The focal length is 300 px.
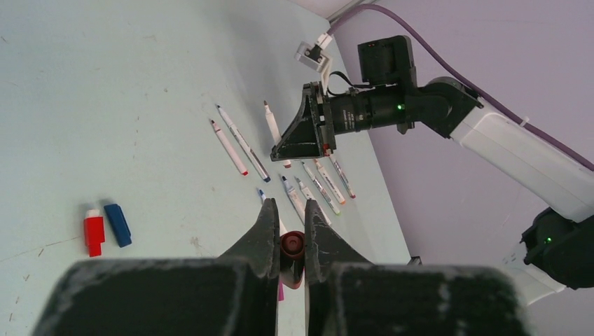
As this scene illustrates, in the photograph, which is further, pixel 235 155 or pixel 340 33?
pixel 340 33

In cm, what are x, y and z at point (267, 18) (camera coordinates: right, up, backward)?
(-6.3, 30.0, -59.9)

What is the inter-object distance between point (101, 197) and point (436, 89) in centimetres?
39.9

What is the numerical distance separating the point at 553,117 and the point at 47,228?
0.875m

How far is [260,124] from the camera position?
488 mm

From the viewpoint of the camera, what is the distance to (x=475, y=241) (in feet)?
2.543

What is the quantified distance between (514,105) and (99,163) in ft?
2.633

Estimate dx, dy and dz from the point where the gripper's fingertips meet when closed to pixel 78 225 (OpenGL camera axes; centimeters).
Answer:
(-19.1, -3.2, -11.2)

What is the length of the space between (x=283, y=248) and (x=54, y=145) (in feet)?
0.923

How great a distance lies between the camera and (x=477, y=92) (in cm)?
39.6

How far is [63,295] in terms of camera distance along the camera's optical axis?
0.033 meters

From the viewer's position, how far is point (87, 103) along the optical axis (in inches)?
11.60

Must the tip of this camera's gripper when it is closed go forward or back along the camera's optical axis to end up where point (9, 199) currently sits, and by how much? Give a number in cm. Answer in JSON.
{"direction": "forward", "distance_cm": 8.3}

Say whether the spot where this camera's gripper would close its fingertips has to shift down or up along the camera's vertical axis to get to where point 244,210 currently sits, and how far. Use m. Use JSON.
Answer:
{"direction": "down", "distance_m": 0.039}

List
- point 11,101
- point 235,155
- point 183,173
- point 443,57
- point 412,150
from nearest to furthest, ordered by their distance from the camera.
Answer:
point 11,101 → point 183,173 → point 235,155 → point 443,57 → point 412,150

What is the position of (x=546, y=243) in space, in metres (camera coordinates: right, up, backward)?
(0.314, -0.095, -0.378)

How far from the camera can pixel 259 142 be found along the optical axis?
476mm

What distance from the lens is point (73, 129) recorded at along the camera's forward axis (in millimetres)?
280

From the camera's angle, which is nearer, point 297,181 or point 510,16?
point 297,181

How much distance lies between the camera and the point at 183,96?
387 millimetres

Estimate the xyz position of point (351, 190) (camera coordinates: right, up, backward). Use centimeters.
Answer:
(11.4, -4.7, -65.2)

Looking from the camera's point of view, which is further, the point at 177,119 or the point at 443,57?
the point at 443,57

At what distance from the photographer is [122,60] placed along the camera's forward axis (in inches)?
13.20

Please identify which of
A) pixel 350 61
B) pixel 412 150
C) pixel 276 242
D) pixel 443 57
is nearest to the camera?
pixel 276 242

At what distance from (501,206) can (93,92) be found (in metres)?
0.841

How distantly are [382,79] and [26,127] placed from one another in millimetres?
386

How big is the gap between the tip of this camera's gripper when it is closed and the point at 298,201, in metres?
0.342
